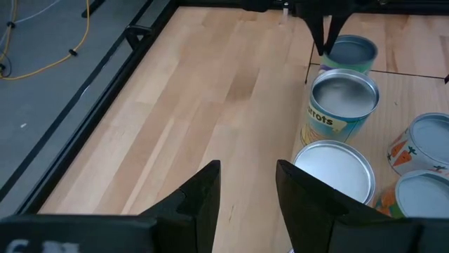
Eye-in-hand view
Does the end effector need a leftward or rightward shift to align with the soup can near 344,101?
right

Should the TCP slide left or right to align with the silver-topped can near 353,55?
right

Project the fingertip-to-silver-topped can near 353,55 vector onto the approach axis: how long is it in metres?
0.213 m

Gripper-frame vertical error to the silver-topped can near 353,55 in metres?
0.045 m up

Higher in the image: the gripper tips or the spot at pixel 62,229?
the gripper tips

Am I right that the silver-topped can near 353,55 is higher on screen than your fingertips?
yes

